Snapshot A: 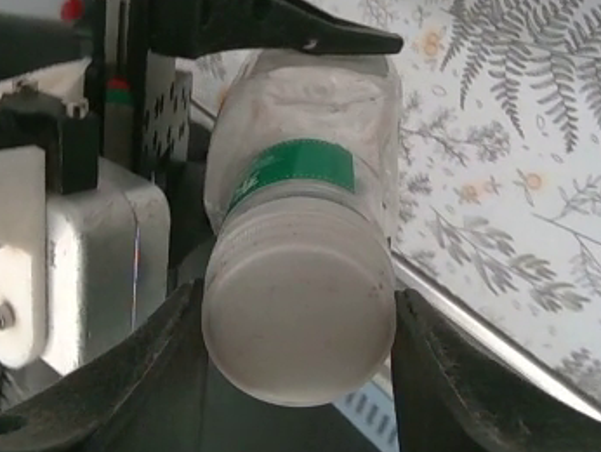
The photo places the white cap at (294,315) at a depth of 5 inches.
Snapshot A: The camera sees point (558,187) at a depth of 15 inches.
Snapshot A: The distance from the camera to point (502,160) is 16 inches.
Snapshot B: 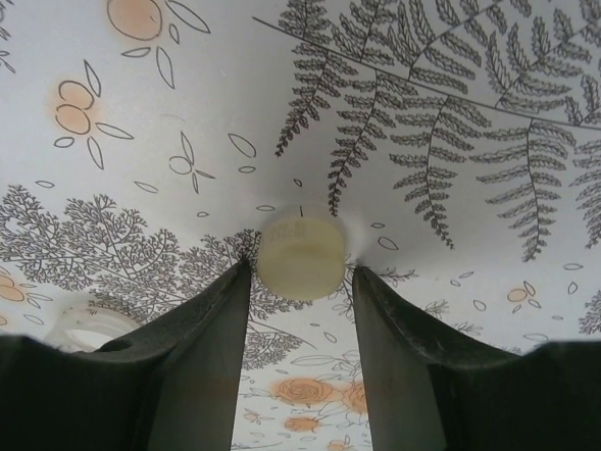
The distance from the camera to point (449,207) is 5 inches.
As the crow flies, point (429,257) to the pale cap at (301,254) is 2 inches.
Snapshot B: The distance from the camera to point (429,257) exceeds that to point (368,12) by 2 inches.
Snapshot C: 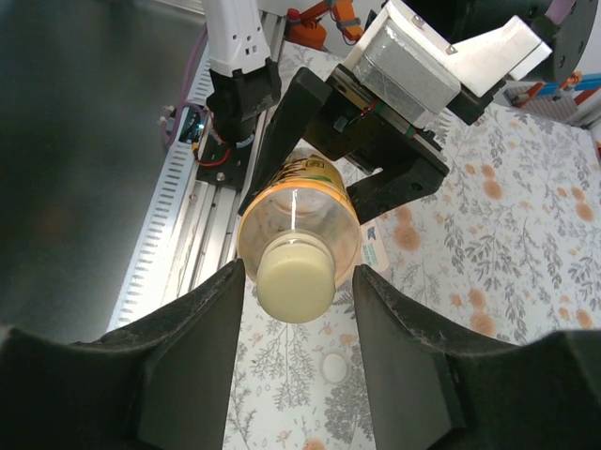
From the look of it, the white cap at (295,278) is 5 inches from the camera.
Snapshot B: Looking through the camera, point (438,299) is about 6 inches away.
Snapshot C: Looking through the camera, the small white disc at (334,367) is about 19 inches away.
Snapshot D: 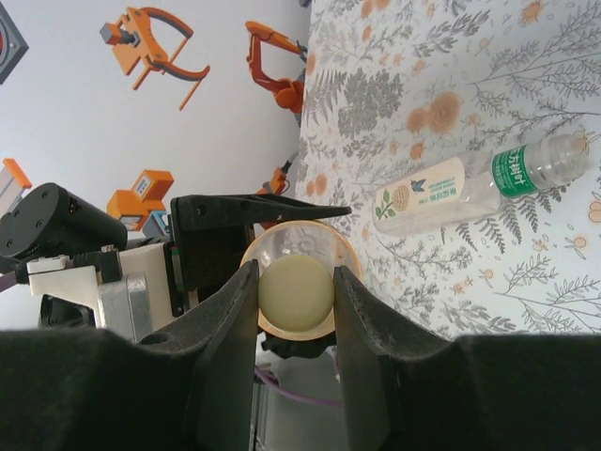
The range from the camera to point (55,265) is 7 inches.
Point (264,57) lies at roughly 30 inches from the camera.
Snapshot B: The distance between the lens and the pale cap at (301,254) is 5 inches.
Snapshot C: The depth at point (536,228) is 26 inches.
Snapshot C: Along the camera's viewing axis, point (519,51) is 6 inches out.
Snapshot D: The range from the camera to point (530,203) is 13 inches.
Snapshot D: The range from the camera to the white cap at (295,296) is 5 inches.
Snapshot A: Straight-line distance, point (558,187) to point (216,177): 9 inches.
